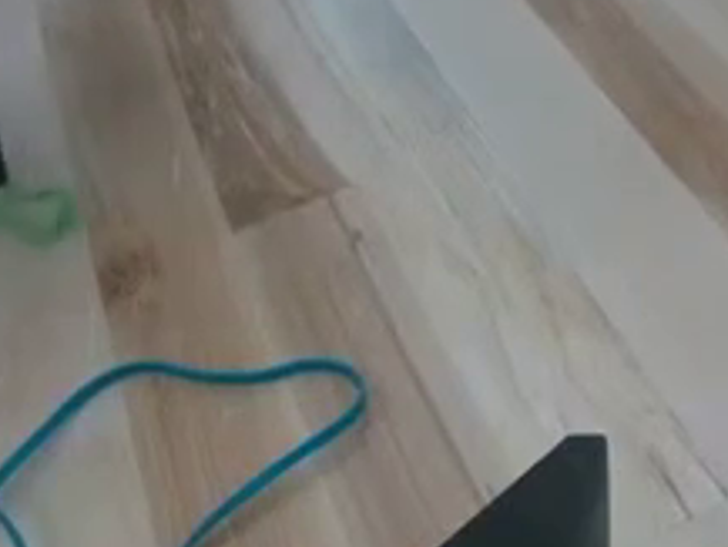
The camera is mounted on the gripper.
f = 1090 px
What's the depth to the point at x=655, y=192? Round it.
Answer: Looks like 33 cm.
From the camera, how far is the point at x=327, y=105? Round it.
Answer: About 40 cm from the camera.
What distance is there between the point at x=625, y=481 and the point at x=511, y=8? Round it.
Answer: Best guess: 21 cm.
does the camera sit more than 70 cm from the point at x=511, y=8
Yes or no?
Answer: No
